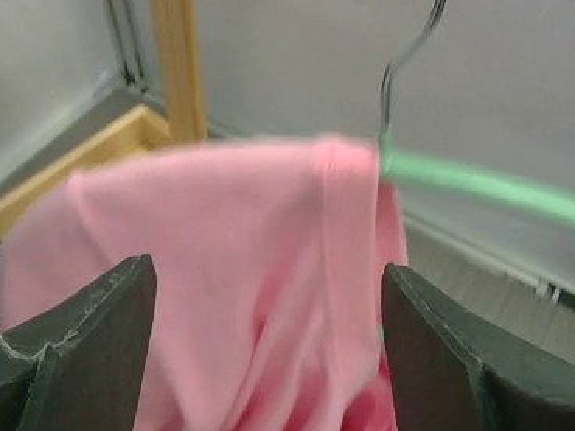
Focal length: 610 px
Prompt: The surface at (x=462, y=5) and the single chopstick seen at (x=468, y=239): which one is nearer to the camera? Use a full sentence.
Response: I can't find the single chopstick in this picture.

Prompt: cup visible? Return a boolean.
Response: False

Prompt: Check if the pink shirt seen at (x=246, y=343) is closer to camera than the surface at (x=112, y=80). Return a boolean.
Response: True

